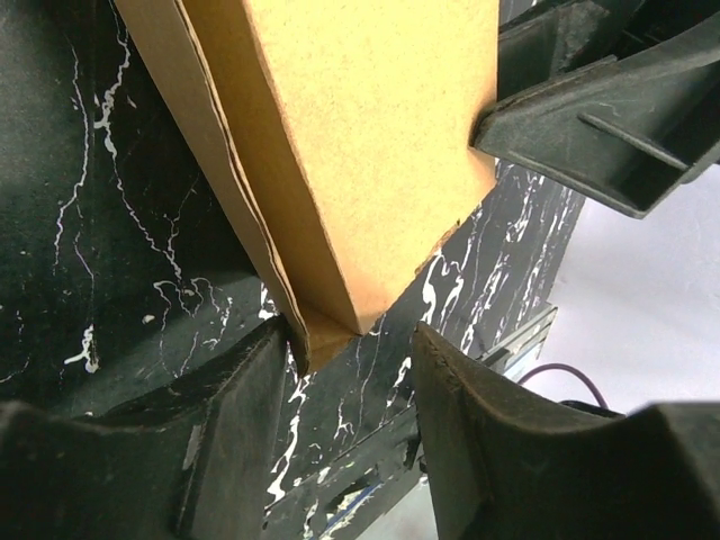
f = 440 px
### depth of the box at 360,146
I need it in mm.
106 mm

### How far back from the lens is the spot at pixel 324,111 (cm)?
9.3 cm

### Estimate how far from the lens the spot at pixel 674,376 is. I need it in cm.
59.5 cm

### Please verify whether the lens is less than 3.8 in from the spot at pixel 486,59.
No

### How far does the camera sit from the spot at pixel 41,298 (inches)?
4.5 in

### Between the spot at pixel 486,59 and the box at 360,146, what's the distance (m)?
0.065 m

